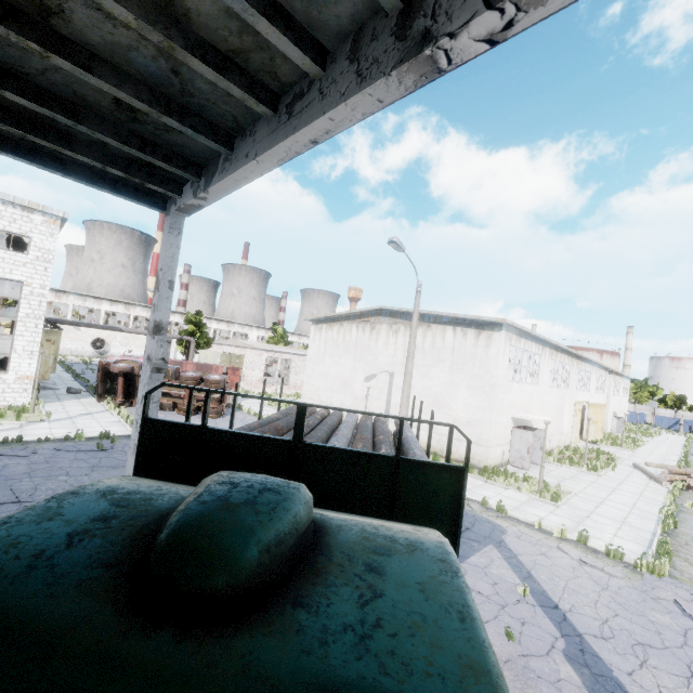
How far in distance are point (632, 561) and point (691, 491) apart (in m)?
15.0

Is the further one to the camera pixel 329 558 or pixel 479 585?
pixel 479 585

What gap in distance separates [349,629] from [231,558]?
60 centimetres

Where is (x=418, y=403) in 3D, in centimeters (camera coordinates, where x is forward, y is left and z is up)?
(2173, -452, -357)

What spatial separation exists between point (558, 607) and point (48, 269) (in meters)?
27.2

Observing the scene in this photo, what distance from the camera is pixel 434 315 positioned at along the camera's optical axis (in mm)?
21672

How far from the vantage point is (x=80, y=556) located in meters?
1.73

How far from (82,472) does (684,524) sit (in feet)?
76.0

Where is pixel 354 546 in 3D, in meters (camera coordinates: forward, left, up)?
(2.14, -0.05, -1.23)

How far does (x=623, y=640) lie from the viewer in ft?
23.0

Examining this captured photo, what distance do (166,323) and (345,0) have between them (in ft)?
21.5

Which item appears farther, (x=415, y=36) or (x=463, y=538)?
(x=463, y=538)

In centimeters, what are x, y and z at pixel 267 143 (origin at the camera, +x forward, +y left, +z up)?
(484, 110, 283)

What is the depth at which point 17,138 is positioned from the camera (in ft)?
20.2

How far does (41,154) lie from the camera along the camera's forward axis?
6473 millimetres

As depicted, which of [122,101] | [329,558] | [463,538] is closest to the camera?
[329,558]

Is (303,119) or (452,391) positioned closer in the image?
(303,119)

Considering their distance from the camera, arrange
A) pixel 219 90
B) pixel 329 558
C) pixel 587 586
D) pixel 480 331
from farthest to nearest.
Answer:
pixel 480 331 → pixel 587 586 → pixel 219 90 → pixel 329 558

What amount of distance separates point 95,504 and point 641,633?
10.5 metres

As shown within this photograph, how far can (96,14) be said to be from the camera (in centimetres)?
385

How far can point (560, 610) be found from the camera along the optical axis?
7.70 metres

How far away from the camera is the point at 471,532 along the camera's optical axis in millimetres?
11000

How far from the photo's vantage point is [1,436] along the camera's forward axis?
14.1 metres
